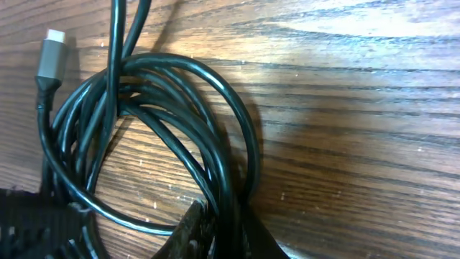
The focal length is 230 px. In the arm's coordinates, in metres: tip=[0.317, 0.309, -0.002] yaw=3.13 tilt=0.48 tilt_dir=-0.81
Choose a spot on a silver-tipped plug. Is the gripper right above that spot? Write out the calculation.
Silver-tipped plug: at (52, 53)
Where the gripper would land: (227, 214)
Offset right in the image ≈ -0.099 m
Offset up in the image ≈ 0.071 m
Image right, in the arm's axes = (cos(yaw), sin(yaw)) = (cos(3.13), sin(3.13)) = (-1.000, 0.012)
Image up, in the arm's axes = (-sin(yaw), cos(yaw)) = (-0.012, -1.000)
Move = offset right * image right + offset up * image up = -0.099 * (-1.000, 0.012) + 0.071 * (-0.012, -1.000) = (0.098, -0.072) m
Goal = tip + move = (0.317, 0.309) + (0.098, -0.072) = (0.415, 0.237) m
Length of the move = sqrt(0.098^2 + (-0.072)^2) = 0.122 m
Lined up (within 0.02 m)? 0.122 >= 0.02, so no
